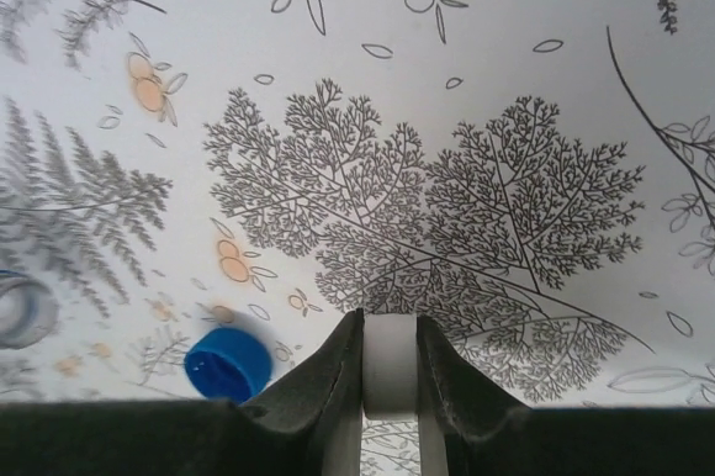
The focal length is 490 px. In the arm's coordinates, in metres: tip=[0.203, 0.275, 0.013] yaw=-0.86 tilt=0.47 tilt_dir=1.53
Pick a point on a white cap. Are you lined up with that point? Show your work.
White cap: at (391, 357)
Where the gripper would land: (395, 317)
Offset right in the image ≈ 0.007 m
Offset up in the image ≈ 0.004 m
Image right, in the arm's axes = (cos(yaw), sin(yaw)) = (cos(-0.86), sin(-0.86)) = (0.652, -0.758)
Image up, in the arm's axes = (-sin(yaw), cos(yaw)) = (0.758, 0.652)
Move = offset right × image right + offset up × image up = 0.007 × (0.652, -0.758) + 0.004 × (0.758, 0.652) = (0.008, -0.003) m
Goal = tip + move = (0.203, 0.275) + (0.008, -0.003) = (0.211, 0.272) m
Length of the move = √(0.008² + (-0.003)²) = 0.009 m
Lined up (within 0.02 m)? 0.009 < 0.02, so yes
